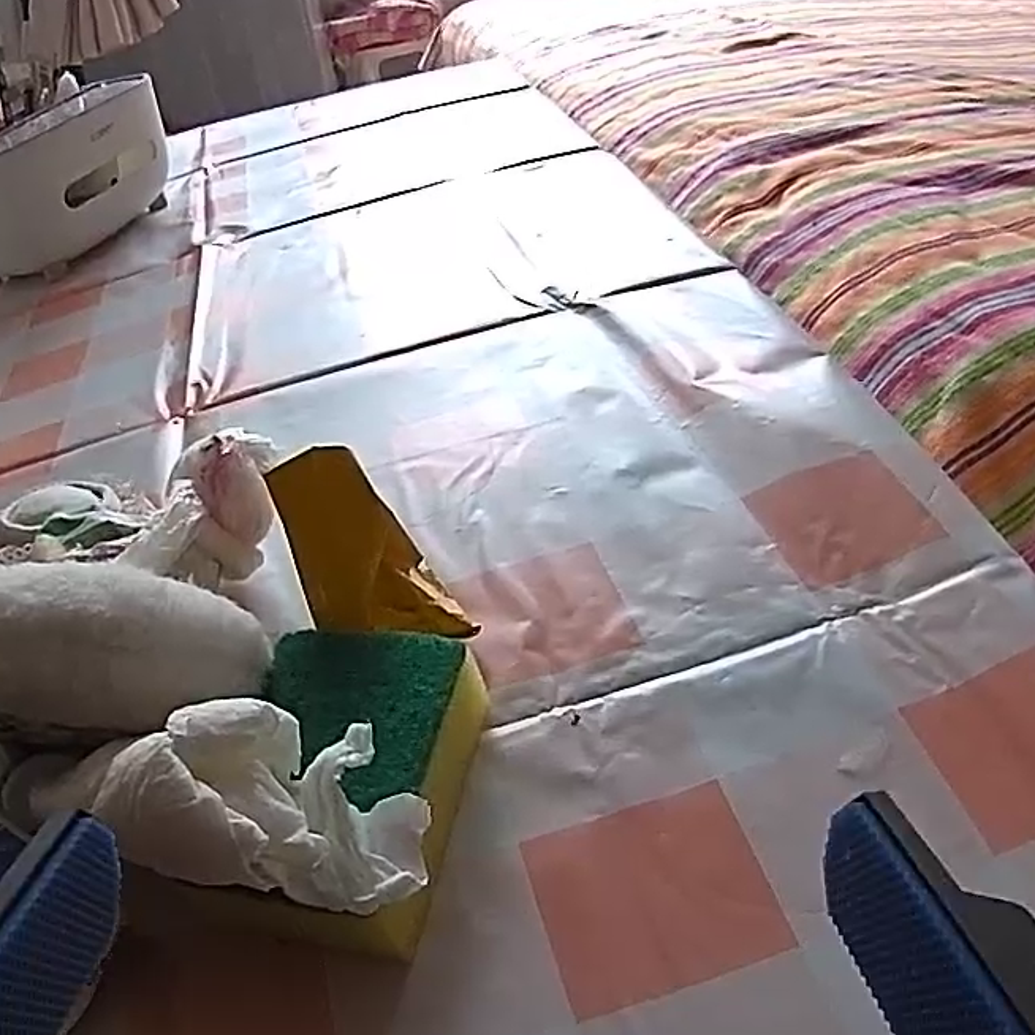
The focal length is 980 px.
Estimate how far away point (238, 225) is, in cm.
69.4
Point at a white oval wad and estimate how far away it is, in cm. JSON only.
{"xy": [86, 648], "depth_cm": 23.3}
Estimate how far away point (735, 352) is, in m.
0.425
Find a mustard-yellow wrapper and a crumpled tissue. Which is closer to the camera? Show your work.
Mustard-yellow wrapper: pixel (355, 545), depth: about 29.1 cm
Crumpled tissue: pixel (268, 798), depth: about 20.6 cm
Depths: 20.6 < 29.1
Answer: crumpled tissue
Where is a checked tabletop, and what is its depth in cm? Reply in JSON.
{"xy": [632, 893], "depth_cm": 23.2}
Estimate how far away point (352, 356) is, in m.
0.488
